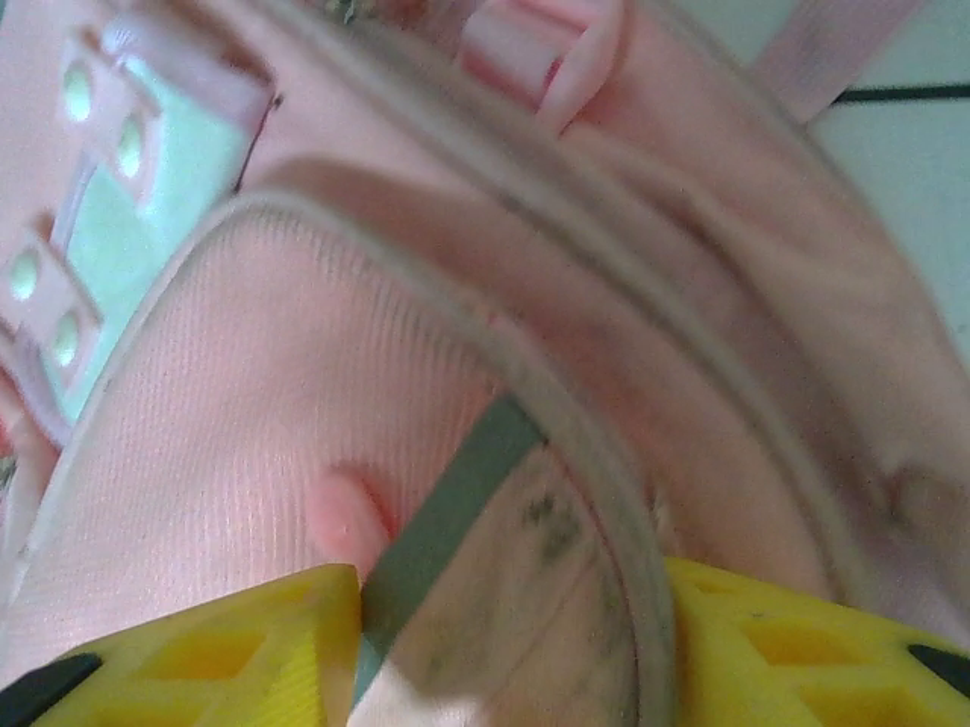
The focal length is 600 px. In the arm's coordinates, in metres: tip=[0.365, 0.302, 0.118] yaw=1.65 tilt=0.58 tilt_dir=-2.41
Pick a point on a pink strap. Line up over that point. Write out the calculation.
Pink strap: pixel (823, 49)
Where the gripper would land: (497, 590)
Offset right in the picture ≈ 0.059 m
Offset up in the picture ≈ 0.118 m
Picture right, in the arm's axes = (cos(yaw), sin(yaw)) = (cos(1.65), sin(1.65)) = (-0.079, 0.997)
Picture up, in the arm's axes = (-sin(yaw), cos(yaw)) = (-0.997, -0.079)
Move = offset right × picture right + offset up × picture up = 0.059 × (-0.079, 0.997) + 0.118 × (-0.997, -0.079) = (-0.122, 0.050) m
Target = tip + move = (0.365, 0.302) + (-0.122, 0.050) = (0.243, 0.352) m
Length of the move = √((-0.122)² + 0.050²) = 0.132 m
Lined up before moving (within 0.02 m)? 0.132 ≥ 0.02, so no
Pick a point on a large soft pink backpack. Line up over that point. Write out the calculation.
Large soft pink backpack: pixel (331, 340)
Where the gripper would land: (497, 590)
Offset right in the picture ≈ -0.033 m
Offset up in the picture ≈ 0.040 m
Picture right, in the arm's axes = (cos(yaw), sin(yaw)) = (cos(1.65), sin(1.65)) = (-0.079, 0.997)
Picture up, in the arm's axes = (-sin(yaw), cos(yaw)) = (-0.997, -0.079)
Move = offset right × picture right + offset up × picture up = -0.033 × (-0.079, 0.997) + 0.040 × (-0.997, -0.079) = (-0.037, -0.036) m
Target = tip + move = (0.365, 0.302) + (-0.037, -0.036) = (0.328, 0.266) m
Length of the move = √((-0.037)² + (-0.036)²) = 0.052 m
Lined up before moving (within 0.02 m)? 0.052 ≥ 0.02, so no
